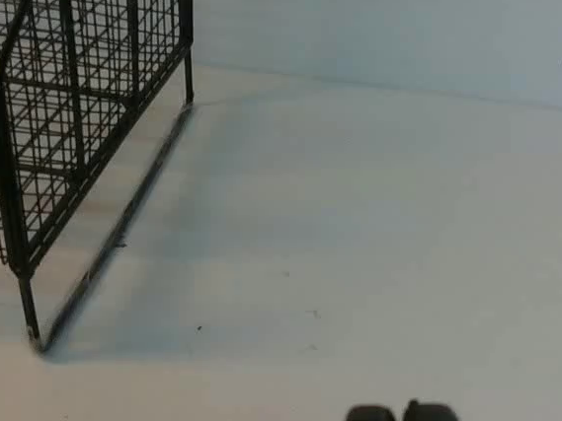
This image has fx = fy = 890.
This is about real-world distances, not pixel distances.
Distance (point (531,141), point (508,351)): 19.7 cm
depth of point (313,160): 50.5 cm
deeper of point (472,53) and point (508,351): point (472,53)
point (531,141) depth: 53.0 cm
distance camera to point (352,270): 41.8 cm
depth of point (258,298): 39.9 cm
